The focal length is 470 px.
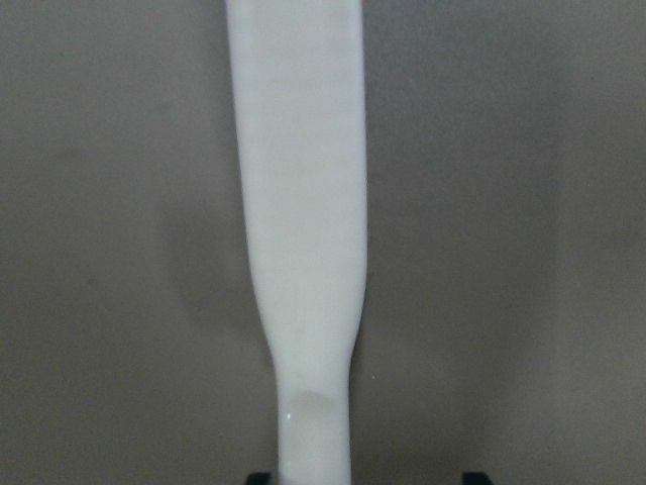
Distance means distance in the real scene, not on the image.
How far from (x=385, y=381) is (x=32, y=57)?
0.755ft

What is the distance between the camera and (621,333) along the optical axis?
214mm

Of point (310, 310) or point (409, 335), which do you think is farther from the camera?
point (409, 335)

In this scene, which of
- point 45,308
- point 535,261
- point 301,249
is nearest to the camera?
point 301,249

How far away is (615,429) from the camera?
0.220 meters

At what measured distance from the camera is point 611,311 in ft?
0.701

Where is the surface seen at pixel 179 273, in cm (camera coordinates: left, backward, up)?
(7.2, -23.0, -1.6)

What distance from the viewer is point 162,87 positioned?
0.218m

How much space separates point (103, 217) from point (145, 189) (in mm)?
27

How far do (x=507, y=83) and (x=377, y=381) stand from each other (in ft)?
0.491

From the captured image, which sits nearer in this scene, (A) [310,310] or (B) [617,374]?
(A) [310,310]

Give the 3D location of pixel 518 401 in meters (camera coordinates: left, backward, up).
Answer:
(-0.093, -0.223, -0.077)

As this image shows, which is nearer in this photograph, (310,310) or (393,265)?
(310,310)

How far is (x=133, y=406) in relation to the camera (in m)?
0.243

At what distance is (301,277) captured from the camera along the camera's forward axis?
0.194m

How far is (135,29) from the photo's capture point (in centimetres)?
21.5

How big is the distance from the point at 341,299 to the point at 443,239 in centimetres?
5.7

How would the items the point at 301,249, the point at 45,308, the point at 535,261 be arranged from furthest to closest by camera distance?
the point at 45,308
the point at 535,261
the point at 301,249

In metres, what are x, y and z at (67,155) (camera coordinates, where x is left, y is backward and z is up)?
(0.125, -0.227, 0.042)

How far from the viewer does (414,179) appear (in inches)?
8.37

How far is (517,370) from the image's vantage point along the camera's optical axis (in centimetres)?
22.1

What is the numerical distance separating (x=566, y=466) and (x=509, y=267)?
0.103 metres
